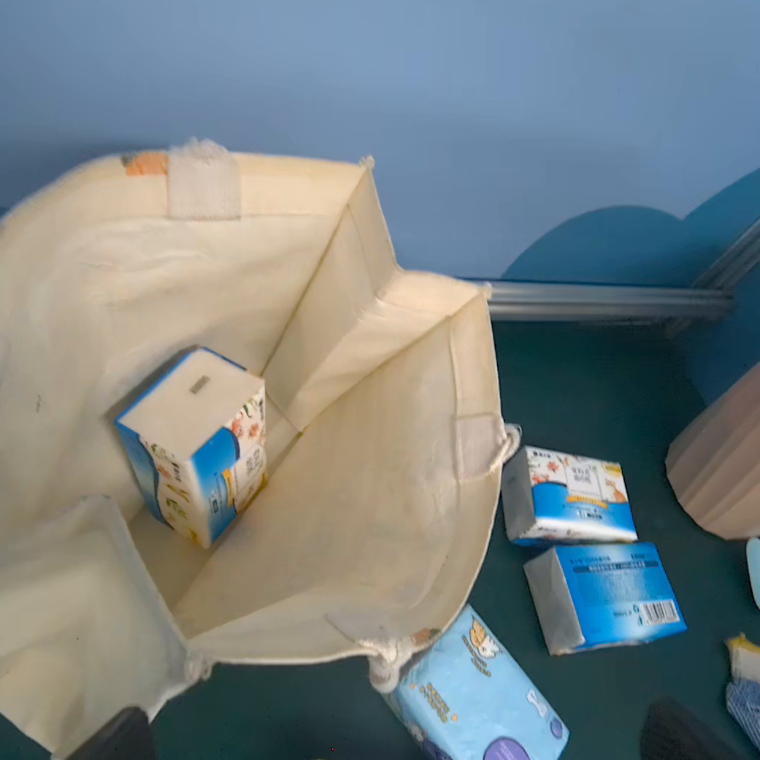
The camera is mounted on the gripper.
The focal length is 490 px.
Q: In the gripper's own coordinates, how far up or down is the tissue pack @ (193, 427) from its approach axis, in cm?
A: Down by 6.2 centimetres.
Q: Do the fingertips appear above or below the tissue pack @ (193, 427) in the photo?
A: Below.
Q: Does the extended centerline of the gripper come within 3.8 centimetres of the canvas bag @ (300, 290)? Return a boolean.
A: False
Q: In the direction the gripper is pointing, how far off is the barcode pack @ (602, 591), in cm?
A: 29.4 centimetres.
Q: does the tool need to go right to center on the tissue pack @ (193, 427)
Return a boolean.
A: False
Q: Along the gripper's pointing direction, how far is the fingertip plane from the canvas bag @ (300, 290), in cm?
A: 28.0 centimetres.
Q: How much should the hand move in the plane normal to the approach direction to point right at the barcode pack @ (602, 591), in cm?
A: Right by 20.0 centimetres, then down by 26.9 centimetres.
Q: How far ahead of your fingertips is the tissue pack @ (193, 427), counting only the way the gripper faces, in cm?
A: 22.2 centimetres.
